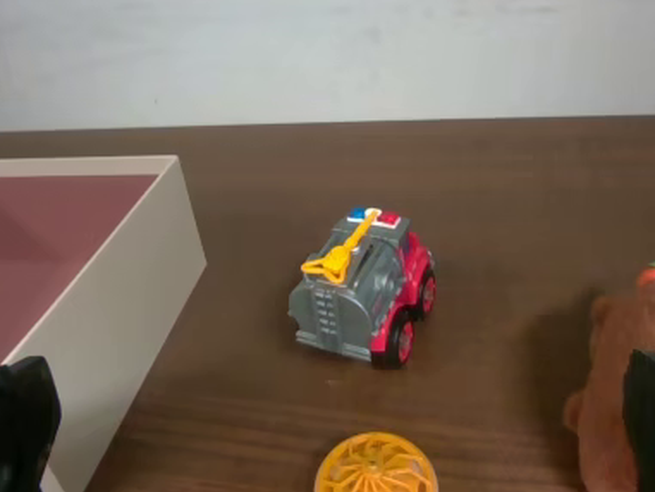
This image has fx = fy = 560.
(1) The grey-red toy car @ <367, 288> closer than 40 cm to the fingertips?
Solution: yes
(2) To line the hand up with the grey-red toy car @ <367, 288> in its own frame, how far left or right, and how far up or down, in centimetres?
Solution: 2.1 cm to the right, 10.0 cm down
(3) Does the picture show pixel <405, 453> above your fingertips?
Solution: no
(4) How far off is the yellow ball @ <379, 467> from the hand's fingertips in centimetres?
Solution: 17.0 cm
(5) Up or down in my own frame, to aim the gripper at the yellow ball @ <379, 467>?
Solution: down
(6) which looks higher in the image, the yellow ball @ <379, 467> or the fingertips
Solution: the fingertips
